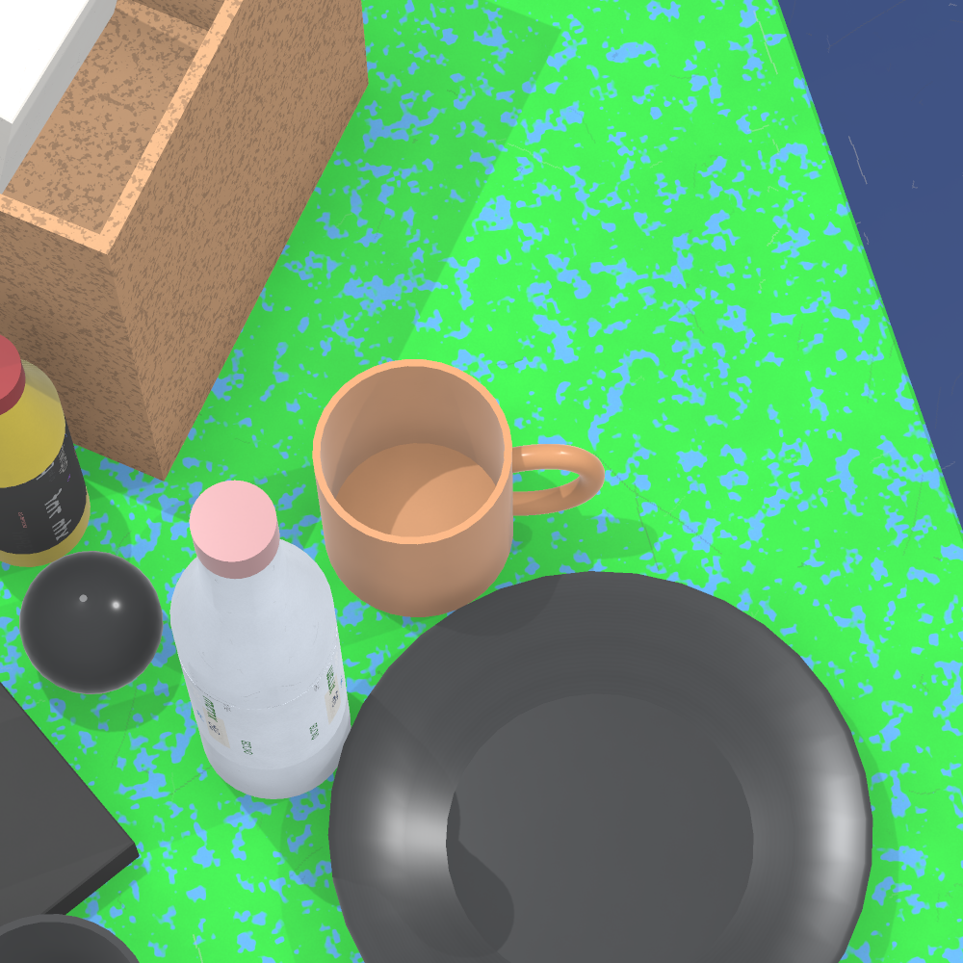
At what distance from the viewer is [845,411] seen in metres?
1.556

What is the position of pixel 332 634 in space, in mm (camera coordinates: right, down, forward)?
(-55, 56, 1385)

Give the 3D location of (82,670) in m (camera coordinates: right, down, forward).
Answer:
(-0.156, 0.074, 1.474)

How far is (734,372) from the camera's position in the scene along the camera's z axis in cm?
156.3

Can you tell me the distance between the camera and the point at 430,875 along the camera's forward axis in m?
1.478

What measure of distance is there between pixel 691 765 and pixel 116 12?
0.417 m

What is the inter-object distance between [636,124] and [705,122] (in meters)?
0.029

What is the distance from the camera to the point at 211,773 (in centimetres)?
150.2

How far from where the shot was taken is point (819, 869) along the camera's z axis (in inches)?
57.83

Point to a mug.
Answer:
(429, 481)

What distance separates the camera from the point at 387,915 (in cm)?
146.3

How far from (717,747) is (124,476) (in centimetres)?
26.8

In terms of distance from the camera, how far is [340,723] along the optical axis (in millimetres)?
1468

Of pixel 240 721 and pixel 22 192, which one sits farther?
pixel 22 192

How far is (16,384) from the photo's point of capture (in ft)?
4.609

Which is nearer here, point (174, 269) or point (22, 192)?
point (174, 269)

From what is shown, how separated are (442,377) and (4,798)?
23.8 centimetres

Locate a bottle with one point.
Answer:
[259, 648]

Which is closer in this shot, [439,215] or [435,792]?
[435,792]
